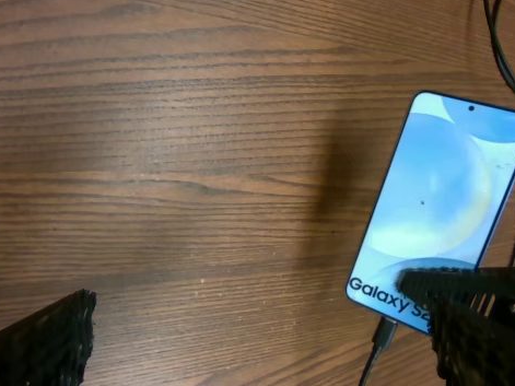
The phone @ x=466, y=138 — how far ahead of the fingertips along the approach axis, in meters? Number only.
0.151
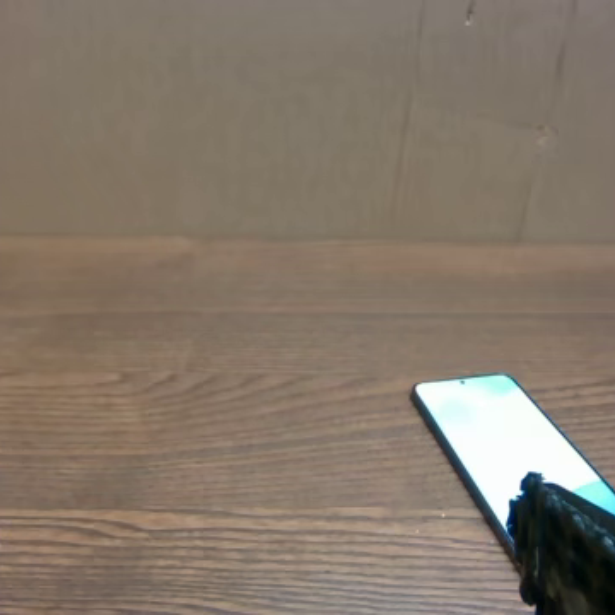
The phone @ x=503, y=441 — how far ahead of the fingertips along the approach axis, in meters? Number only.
0.194
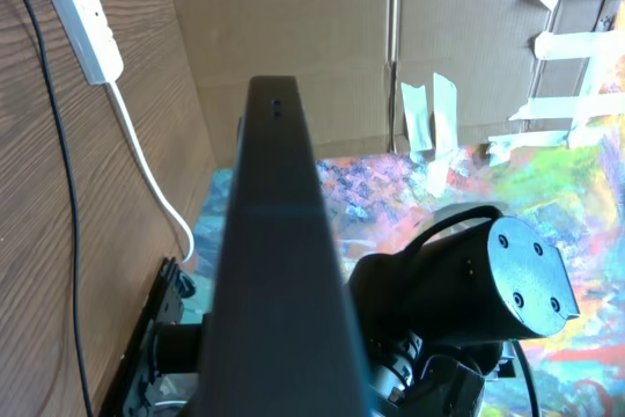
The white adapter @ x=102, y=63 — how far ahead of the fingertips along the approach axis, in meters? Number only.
0.395
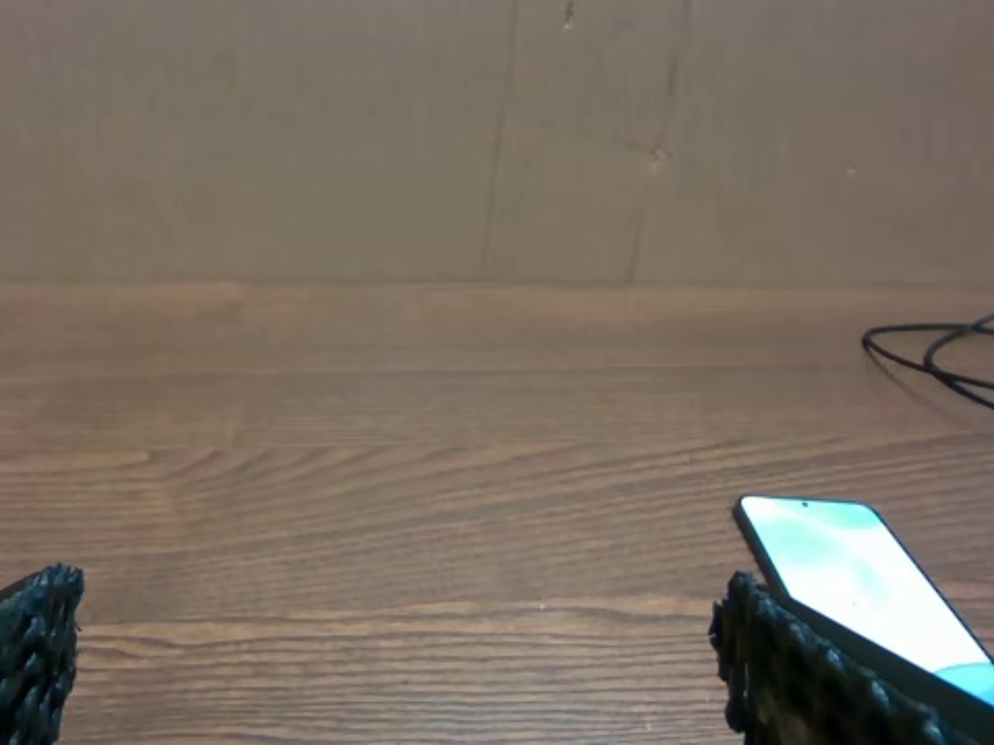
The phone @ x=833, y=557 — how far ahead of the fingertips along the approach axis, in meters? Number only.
0.187
